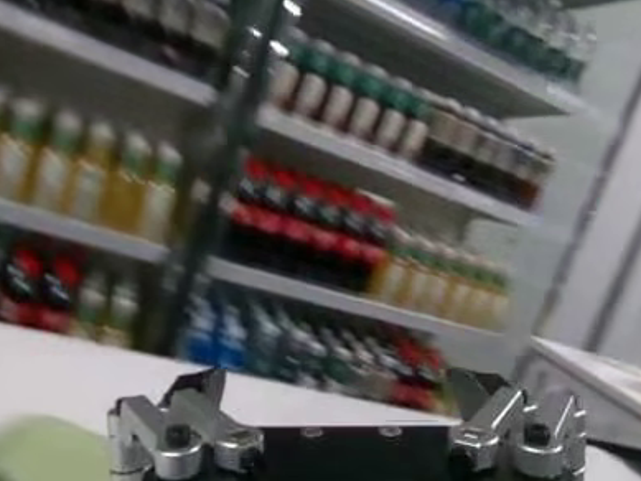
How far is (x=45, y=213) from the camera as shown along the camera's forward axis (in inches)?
42.63

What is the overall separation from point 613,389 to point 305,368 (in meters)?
0.701

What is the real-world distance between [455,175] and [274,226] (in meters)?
0.525

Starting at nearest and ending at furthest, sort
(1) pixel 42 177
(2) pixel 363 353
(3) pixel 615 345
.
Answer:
(1) pixel 42 177
(2) pixel 363 353
(3) pixel 615 345

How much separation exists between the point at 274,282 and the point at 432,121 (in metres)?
0.579

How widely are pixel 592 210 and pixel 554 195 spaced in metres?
0.121

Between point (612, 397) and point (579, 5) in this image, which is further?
point (579, 5)

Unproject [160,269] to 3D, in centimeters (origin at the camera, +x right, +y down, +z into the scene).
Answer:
(-34.6, 6.3, 116.8)

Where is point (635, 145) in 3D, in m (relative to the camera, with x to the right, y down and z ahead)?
(1.392, -0.418, 2.430)

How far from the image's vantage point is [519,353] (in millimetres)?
1514

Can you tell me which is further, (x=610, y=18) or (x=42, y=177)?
(x=610, y=18)

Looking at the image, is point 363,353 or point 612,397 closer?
point 612,397

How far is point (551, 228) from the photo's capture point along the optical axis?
153.5 centimetres

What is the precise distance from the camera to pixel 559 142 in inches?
62.42

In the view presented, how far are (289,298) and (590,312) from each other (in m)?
1.726

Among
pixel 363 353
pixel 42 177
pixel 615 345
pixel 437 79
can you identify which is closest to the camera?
pixel 42 177

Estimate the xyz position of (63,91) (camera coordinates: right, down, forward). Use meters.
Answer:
(-0.633, -0.366, 1.321)

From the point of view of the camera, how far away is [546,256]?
1.528m

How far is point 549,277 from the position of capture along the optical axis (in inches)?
58.99

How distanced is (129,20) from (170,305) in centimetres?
59.5

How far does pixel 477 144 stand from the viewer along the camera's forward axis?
4.784 ft

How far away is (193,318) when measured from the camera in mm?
1279

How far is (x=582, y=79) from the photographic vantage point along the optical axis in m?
1.577
